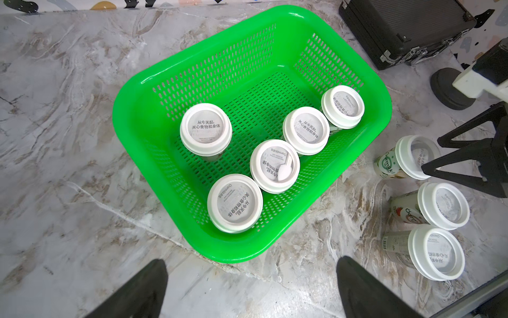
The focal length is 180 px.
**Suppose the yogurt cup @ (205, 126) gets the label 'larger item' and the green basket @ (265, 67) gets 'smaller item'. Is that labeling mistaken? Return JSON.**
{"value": "yes"}

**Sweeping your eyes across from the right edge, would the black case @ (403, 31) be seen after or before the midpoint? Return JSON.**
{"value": "before"}

